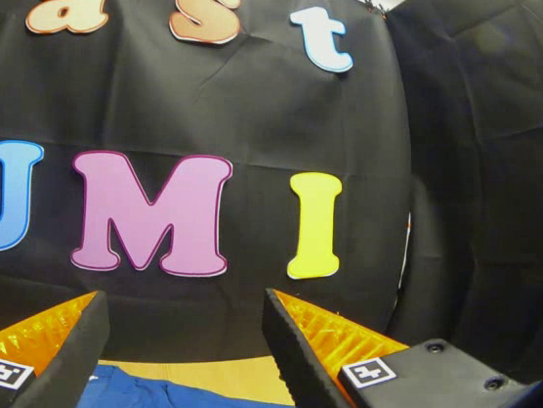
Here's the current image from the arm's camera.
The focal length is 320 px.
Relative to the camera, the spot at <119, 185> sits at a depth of 60.5 centimeters.
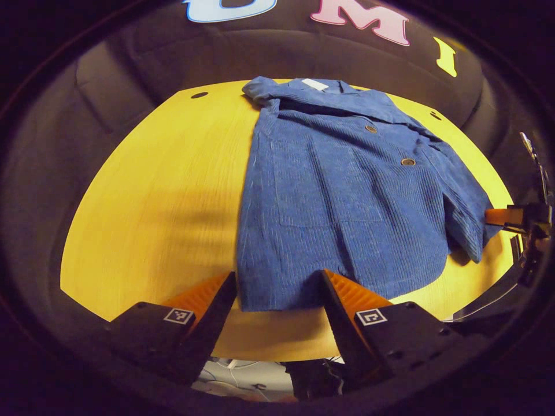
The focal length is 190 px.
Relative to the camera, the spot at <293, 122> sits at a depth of 23.4 centimeters.
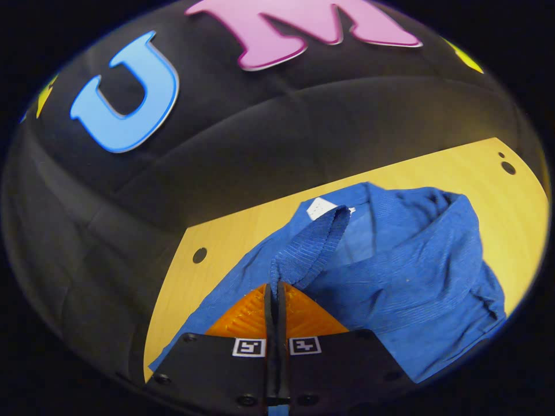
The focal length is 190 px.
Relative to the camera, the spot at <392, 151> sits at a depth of 33.7 centimeters.
